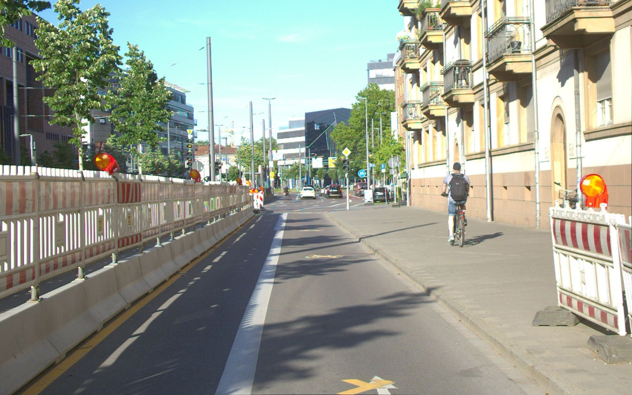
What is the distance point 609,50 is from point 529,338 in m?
15.4

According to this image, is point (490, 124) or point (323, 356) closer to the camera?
point (323, 356)

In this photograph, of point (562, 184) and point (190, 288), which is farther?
point (562, 184)

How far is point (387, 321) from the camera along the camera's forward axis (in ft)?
38.7

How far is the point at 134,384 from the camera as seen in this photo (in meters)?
8.30

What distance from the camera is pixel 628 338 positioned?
29.4ft

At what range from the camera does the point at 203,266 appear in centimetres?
1972

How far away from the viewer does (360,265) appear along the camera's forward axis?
20322mm

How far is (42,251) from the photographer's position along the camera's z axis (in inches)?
369

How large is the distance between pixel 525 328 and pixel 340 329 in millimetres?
1893

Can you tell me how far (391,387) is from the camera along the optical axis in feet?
26.9

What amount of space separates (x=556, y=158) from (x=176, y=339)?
2028 cm

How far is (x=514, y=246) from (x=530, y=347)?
13279mm

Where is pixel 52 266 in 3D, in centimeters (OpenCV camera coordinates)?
(-226, 63, 973)

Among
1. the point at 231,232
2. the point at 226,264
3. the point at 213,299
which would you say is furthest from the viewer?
the point at 231,232

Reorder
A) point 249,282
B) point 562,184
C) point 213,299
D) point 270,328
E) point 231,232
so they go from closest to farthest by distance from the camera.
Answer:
point 270,328, point 213,299, point 249,282, point 562,184, point 231,232

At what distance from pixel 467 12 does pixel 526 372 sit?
1313 inches

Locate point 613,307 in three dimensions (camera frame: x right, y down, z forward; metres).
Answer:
(2.53, 0.96, 9.54)

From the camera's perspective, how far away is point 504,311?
1197 centimetres

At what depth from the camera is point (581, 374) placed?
815cm

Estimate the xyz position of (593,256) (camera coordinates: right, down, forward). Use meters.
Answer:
(2.48, 0.55, 10.00)

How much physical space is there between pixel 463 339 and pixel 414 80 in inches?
2234

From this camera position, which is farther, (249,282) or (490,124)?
(490,124)
